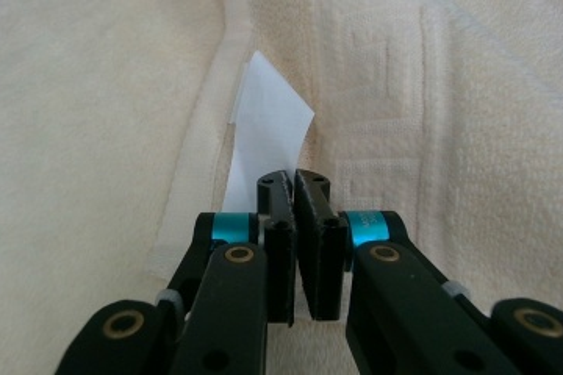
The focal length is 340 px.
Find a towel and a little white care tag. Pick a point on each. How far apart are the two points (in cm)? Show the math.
Towel: at (80, 89), depth: about 15.6 cm
Little white care tag: at (272, 116), depth: about 12.6 cm
Offset in the image plane: about 8.9 cm
Depth offset = 15.6 - 12.6 = 3.0 cm
Distance = sqrt(offset in the image plane^2 + depth offset^2) = sqrt(8.9^2 + 3.0^2) = 9.4 cm
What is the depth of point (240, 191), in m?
0.112
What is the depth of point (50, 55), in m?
0.167
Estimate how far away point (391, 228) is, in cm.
8.1
